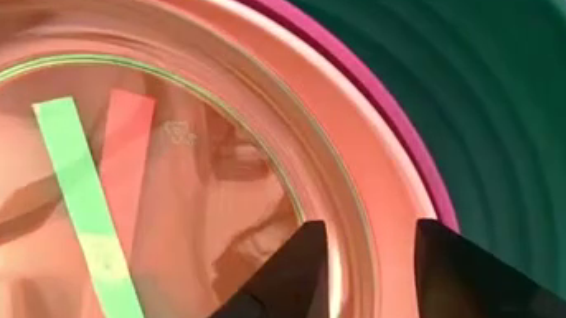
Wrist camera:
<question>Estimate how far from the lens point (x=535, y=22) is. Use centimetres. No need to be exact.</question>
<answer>About 12 cm from the camera.</answer>
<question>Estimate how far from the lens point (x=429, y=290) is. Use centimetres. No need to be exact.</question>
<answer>About 9 cm from the camera.</answer>
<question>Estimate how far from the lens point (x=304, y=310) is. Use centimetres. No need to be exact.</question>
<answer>About 7 cm from the camera.</answer>
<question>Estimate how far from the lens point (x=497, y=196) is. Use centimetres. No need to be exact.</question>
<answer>About 14 cm from the camera.</answer>
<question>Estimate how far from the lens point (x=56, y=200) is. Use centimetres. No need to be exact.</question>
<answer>About 16 cm from the camera.</answer>
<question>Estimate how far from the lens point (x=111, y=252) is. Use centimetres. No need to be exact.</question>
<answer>About 16 cm from the camera.</answer>
